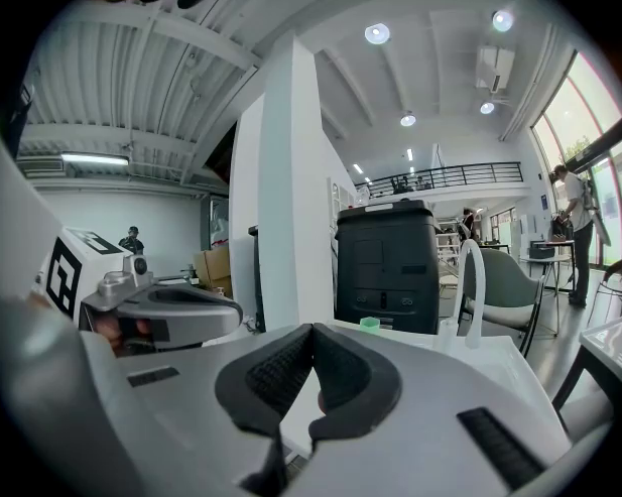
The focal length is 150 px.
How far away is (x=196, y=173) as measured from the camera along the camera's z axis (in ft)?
7.642

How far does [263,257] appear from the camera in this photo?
583mm

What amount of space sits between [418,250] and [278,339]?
75.0 cm

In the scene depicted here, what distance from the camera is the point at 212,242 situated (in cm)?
184.0

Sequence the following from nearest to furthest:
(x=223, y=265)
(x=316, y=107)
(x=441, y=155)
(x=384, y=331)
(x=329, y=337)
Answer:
(x=329, y=337)
(x=384, y=331)
(x=316, y=107)
(x=223, y=265)
(x=441, y=155)

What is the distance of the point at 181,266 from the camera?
2899mm

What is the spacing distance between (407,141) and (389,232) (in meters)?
6.277

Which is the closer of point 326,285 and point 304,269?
point 304,269

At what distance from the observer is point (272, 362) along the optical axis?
2.53 inches

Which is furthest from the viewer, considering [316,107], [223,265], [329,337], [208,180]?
[208,180]

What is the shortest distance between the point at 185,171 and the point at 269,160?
282.2 cm

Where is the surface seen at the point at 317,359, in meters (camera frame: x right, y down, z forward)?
(0.004, 0.080, 0.096)

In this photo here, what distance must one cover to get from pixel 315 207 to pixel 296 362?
55.8 centimetres

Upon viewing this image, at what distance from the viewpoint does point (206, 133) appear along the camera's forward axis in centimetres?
145.1

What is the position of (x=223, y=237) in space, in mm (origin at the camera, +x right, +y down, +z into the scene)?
(-1213, -152, 1942)

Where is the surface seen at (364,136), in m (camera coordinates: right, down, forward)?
(2.066, -4.360, 4.948)

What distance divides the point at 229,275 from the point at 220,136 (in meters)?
1.794

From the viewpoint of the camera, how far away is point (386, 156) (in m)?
5.173

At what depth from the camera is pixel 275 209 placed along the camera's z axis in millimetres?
535

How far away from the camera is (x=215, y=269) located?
47.54 inches

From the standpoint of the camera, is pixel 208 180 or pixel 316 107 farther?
pixel 208 180

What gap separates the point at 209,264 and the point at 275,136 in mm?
1138
